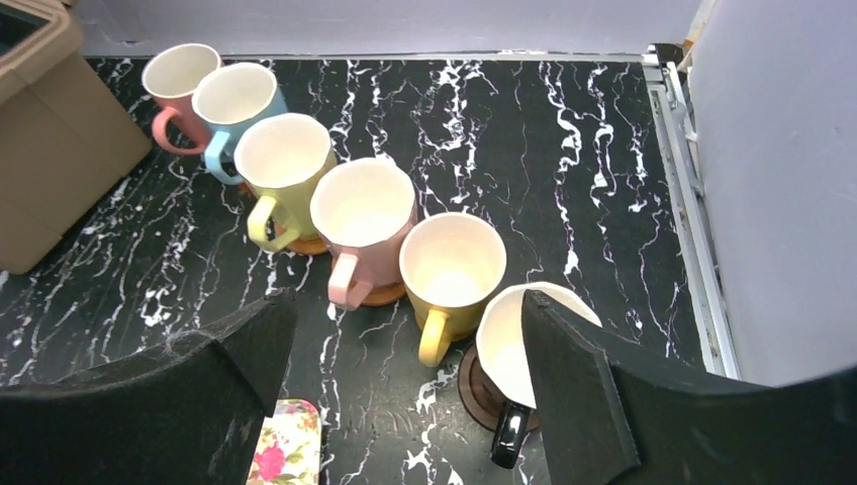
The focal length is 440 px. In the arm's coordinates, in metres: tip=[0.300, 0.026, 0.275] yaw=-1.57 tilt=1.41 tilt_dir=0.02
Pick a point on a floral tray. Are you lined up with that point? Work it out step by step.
Floral tray: pixel (287, 459)
Spot straight below the gripper: (440, 422)
Gap right in the picture: about -0.129 m
Gap up in the picture: about -0.028 m
Picture right, in the arm's axes = (cos(yaw), sin(yaw)) = (cos(-1.57), sin(-1.57)) = (0.001, -1.000)
Picture up, in the arm's axes = (-sin(yaw), cos(yaw)) = (1.000, 0.001)
Move = gap right * picture right + gap up * picture up = -0.129 * (0.001, -1.000) + (-0.028) * (1.000, 0.001) = (-0.028, 0.129) m
Goal = tip + move = (0.300, 0.026) + (-0.028, 0.129) = (0.272, 0.155) m
Distance to move = sqrt((-0.028)^2 + 0.129^2) = 0.132 m
Lined up (within 0.02 m)? 0.132 >= 0.02, so no
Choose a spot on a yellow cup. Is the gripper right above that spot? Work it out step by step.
Yellow cup: pixel (284, 151)
Spot straight below the gripper: (440, 422)
Gap right in the picture: about -0.131 m
Gap up in the picture: about 0.216 m
Picture right, in the arm's axes = (cos(yaw), sin(yaw)) = (cos(-1.57), sin(-1.57)) = (0.001, -1.000)
Picture up, in the arm's axes = (-sin(yaw), cos(yaw)) = (1.000, 0.001)
Move = gap right * picture right + gap up * picture up = -0.131 * (0.001, -1.000) + 0.216 * (1.000, 0.001) = (0.216, 0.131) m
Goal = tip + move = (0.300, 0.026) + (0.216, 0.131) = (0.516, 0.157) m
Distance to move = sqrt(0.216^2 + 0.131^2) = 0.253 m
Lined up (within 0.02 m)? 0.253 >= 0.02, so no
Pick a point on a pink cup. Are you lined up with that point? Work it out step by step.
Pink cup: pixel (364, 197)
Spot straight below the gripper: (440, 422)
Gap right in the picture: about -0.053 m
Gap up in the picture: about 0.156 m
Picture right, in the arm's axes = (cos(yaw), sin(yaw)) = (cos(-1.57), sin(-1.57)) = (0.001, -1.000)
Picture up, in the arm's axes = (-sin(yaw), cos(yaw)) = (1.000, 0.001)
Move = gap right * picture right + gap up * picture up = -0.053 * (0.001, -1.000) + 0.156 * (1.000, 0.001) = (0.156, 0.053) m
Goal = tip + move = (0.300, 0.026) + (0.156, 0.053) = (0.456, 0.079) m
Distance to move = sqrt(0.156^2 + 0.053^2) = 0.165 m
Lined up (within 0.02 m)? 0.165 >= 0.02, so no
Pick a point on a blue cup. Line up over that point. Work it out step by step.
Blue cup: pixel (236, 98)
Spot straight below the gripper: (440, 422)
Gap right in the picture: about -0.189 m
Gap up in the picture: about 0.284 m
Picture right, in the arm's axes = (cos(yaw), sin(yaw)) = (cos(-1.57), sin(-1.57)) = (0.001, -1.000)
Picture up, in the arm's axes = (-sin(yaw), cos(yaw)) = (1.000, 0.001)
Move = gap right * picture right + gap up * picture up = -0.189 * (0.001, -1.000) + 0.284 * (1.000, 0.001) = (0.284, 0.189) m
Goal = tip + move = (0.300, 0.026) + (0.284, 0.189) = (0.584, 0.215) m
Distance to move = sqrt(0.284^2 + 0.189^2) = 0.341 m
Lined up before the move (within 0.02 m)? 0.341 >= 0.02, so no
